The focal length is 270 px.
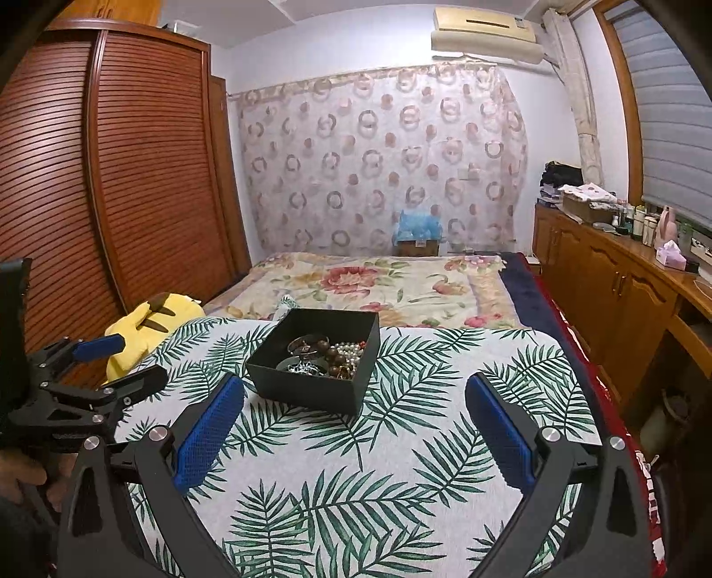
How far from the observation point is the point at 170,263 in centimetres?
96.9

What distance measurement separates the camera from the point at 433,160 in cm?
181.2

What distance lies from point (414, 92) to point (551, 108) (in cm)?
111.9

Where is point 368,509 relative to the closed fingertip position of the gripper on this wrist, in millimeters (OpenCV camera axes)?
(11, 139, 51)

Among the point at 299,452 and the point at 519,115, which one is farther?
the point at 519,115

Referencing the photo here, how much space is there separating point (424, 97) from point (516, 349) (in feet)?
6.651

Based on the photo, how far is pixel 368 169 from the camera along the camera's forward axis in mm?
1935

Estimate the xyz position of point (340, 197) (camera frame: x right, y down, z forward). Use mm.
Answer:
(-111, -812, 2071)

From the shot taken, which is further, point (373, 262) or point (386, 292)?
point (373, 262)

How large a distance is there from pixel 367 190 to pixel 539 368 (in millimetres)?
1971

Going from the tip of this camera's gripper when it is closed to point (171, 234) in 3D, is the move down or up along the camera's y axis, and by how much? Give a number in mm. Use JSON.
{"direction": "up", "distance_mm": 316}

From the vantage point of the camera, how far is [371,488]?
0.199 meters

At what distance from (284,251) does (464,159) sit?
170.0cm

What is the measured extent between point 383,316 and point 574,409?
29.60 inches

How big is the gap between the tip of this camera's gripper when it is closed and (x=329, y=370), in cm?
19.5

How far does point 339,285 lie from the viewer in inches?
49.50

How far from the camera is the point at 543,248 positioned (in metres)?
1.682

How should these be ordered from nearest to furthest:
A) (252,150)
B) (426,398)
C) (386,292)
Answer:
1. (426,398)
2. (386,292)
3. (252,150)

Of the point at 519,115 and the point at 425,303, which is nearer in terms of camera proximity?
the point at 425,303

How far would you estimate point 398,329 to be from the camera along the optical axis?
404mm

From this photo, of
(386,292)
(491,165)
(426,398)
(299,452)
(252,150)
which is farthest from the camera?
(252,150)

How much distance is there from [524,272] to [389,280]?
0.675 m

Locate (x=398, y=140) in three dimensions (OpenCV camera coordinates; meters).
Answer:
(0.328, -1.196, 1.787)

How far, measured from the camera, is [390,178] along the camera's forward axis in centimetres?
194.8

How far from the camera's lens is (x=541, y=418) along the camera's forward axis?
0.224 m

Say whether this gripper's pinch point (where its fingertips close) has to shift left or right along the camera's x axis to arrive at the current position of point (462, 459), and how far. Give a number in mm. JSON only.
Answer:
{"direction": "right", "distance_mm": 99}

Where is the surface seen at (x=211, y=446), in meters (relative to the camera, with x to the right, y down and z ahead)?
(-0.050, 0.051, 0.076)
